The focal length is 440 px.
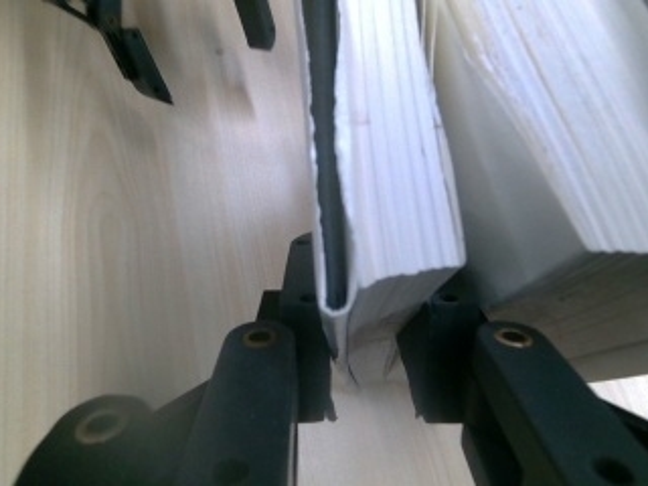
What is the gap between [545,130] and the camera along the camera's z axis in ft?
0.228

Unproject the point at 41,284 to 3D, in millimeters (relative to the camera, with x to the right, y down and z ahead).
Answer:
(-142, 21, 220)

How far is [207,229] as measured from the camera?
9.99 inches

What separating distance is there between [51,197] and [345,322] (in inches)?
8.82

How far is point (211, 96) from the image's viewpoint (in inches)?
11.18

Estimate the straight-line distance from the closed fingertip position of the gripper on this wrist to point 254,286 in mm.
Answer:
147

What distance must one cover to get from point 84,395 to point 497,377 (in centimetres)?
20.9

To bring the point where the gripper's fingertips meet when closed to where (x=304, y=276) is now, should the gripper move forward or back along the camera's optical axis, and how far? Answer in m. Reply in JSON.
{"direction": "back", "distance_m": 0.024}

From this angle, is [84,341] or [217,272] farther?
[217,272]

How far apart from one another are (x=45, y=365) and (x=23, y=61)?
6.96 inches

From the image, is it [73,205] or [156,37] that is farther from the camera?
[156,37]

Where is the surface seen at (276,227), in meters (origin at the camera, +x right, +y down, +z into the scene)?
(-0.029, -0.009, 0.266)

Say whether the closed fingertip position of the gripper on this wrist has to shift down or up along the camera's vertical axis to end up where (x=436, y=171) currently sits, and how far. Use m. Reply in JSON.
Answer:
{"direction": "up", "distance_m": 0.018}

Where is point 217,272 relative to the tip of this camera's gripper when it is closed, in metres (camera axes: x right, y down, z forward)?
(-0.068, 0.010, 0.135)

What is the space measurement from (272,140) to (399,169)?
22.8 centimetres

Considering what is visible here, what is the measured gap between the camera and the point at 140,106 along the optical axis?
0.268 metres

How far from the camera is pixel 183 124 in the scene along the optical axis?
271 millimetres

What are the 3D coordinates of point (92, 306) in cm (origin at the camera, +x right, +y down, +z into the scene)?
(-11.8, 3.2, 22.3)

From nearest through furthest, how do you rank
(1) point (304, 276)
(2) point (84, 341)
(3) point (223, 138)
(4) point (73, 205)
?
1. (1) point (304, 276)
2. (2) point (84, 341)
3. (4) point (73, 205)
4. (3) point (223, 138)

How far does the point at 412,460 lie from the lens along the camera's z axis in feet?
0.797

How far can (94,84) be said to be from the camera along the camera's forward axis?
0.865 feet

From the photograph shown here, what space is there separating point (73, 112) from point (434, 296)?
0.842ft

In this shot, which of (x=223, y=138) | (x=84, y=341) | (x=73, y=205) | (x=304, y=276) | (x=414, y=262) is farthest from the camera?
(x=223, y=138)

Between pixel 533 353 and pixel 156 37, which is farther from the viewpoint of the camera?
pixel 156 37

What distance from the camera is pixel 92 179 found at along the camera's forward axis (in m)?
0.245

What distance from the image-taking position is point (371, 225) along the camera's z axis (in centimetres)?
6.4

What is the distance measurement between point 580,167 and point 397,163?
2.8 centimetres
